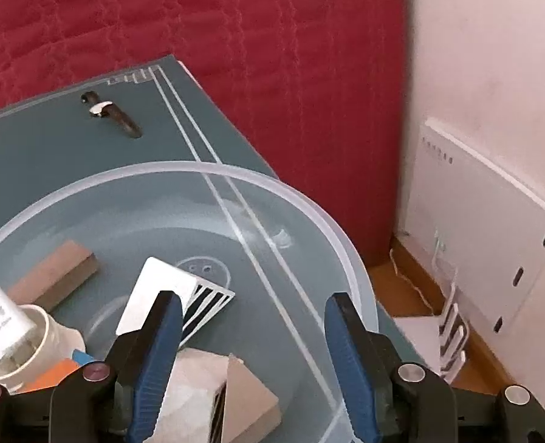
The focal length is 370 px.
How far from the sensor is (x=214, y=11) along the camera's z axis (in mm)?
538

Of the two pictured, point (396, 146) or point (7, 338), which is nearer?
point (7, 338)

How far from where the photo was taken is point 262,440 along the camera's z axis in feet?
0.441

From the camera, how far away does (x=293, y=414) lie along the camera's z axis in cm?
14.3

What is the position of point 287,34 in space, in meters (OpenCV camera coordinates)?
(0.030, -0.329, 0.607)

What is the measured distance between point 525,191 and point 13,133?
0.802m

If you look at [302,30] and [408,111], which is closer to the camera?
[302,30]

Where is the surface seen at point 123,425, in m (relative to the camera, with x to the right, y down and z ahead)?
(-0.029, 0.042, 0.064)

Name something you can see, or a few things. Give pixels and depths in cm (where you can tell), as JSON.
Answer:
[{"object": "striped white block", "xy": [182, 295]}, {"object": "brown block", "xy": [56, 277], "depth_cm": 18.5}]

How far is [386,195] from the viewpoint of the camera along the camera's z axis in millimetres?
938

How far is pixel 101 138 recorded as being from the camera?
0.347 metres

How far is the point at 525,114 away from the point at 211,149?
1.773ft

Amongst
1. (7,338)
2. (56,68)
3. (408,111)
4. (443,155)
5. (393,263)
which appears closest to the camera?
(7,338)

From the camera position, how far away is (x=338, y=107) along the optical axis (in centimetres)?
73.1

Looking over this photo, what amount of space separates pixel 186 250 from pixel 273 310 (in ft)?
0.220

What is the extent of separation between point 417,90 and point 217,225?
71.3 centimetres

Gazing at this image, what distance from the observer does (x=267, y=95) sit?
0.657 metres

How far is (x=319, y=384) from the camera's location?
15.3 cm
